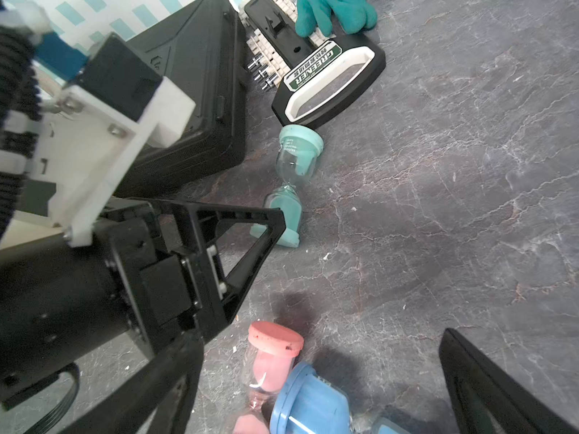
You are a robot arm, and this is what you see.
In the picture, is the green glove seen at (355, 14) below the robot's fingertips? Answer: no
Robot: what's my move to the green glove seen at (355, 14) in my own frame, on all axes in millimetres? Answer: right 34, up 150, forward 272
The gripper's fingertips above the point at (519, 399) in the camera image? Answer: yes
